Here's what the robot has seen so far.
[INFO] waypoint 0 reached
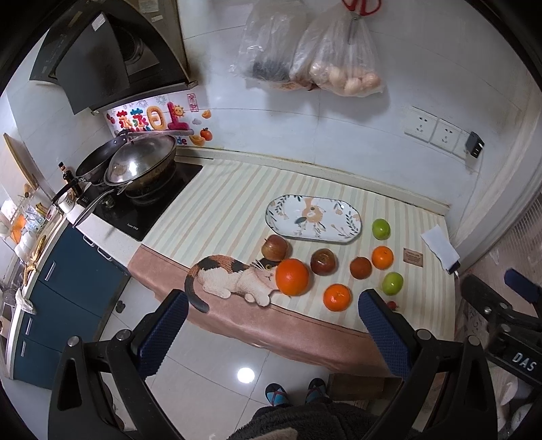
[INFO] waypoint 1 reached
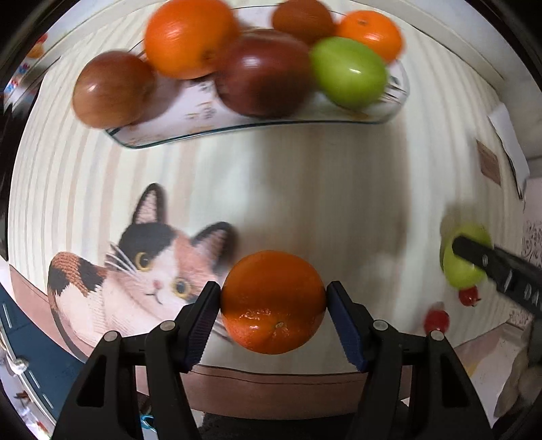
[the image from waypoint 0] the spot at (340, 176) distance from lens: 688 mm
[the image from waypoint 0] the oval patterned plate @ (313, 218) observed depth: 606 mm
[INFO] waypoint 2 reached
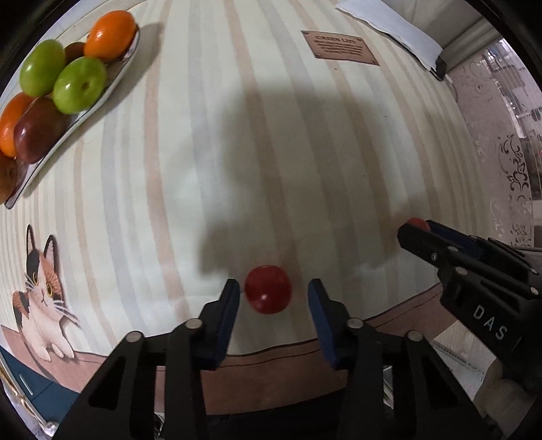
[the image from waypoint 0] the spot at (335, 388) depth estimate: 738 mm
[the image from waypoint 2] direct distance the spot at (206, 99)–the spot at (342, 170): 118 mm
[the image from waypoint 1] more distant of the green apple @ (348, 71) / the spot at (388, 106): the spot at (388, 106)
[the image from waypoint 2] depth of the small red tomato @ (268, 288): 122 mm
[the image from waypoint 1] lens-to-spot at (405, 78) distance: 151 mm
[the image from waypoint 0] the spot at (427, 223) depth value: 582 mm
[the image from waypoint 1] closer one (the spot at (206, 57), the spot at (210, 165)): the spot at (206, 57)
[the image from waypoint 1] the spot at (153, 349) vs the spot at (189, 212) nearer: the spot at (153, 349)
